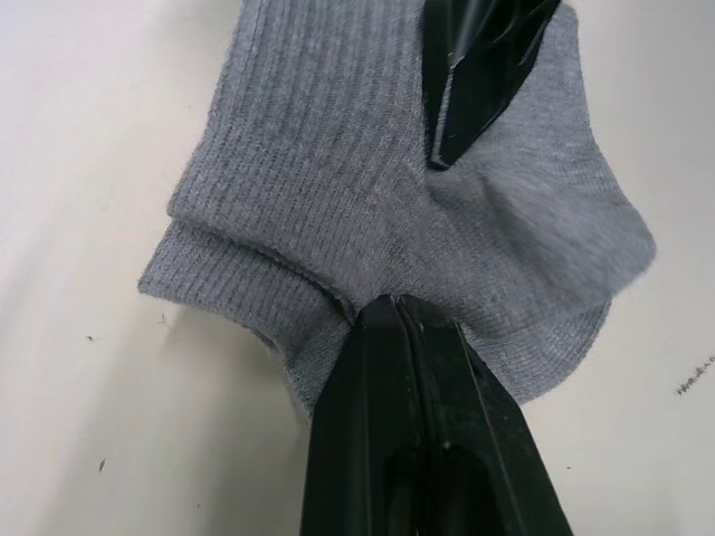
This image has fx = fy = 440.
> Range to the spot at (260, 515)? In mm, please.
Depth: 91 mm.
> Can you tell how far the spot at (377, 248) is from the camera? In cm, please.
Depth: 9.3 cm.
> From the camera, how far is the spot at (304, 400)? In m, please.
0.093 m, roughly.
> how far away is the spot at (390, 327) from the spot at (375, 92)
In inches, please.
Roughly 2.0 in.
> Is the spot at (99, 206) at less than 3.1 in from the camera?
no
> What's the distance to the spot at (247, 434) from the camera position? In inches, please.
3.8 in.
